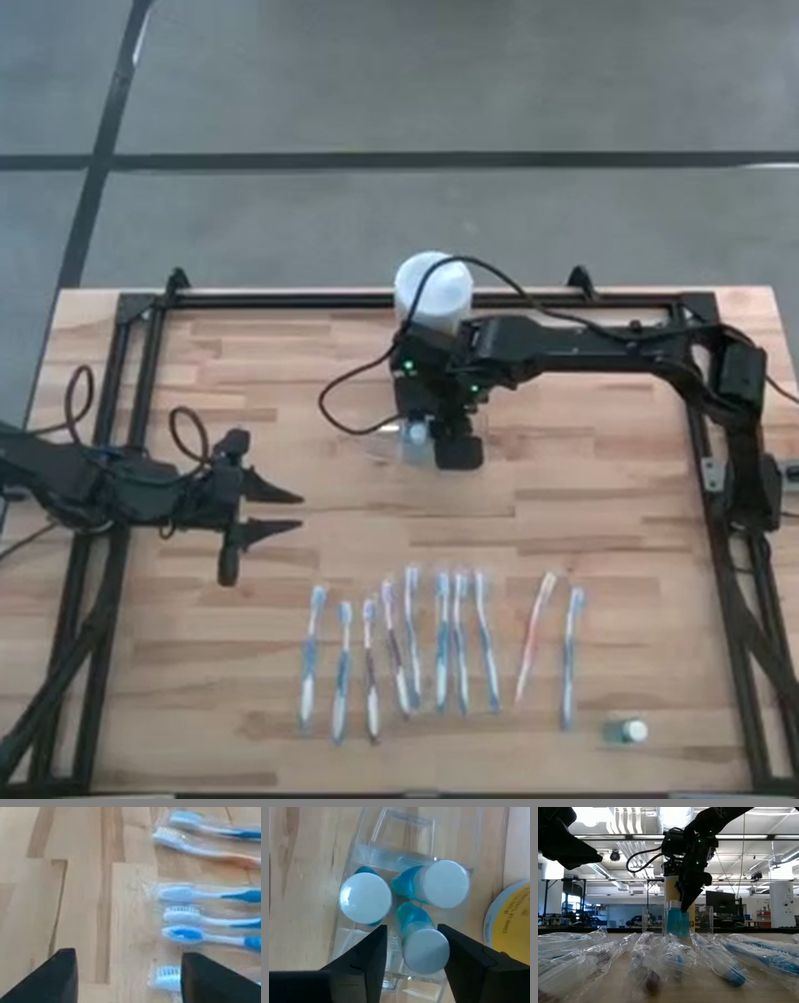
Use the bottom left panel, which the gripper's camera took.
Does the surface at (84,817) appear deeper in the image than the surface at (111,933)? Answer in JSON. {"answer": true}
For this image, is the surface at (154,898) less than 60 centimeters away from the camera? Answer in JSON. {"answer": true}
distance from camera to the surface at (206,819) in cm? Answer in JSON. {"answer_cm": 51.5}
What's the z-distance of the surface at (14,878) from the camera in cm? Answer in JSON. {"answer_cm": 41.1}
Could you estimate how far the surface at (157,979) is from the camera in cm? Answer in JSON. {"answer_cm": 32.6}
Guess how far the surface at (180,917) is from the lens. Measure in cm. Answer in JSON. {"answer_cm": 37.9}
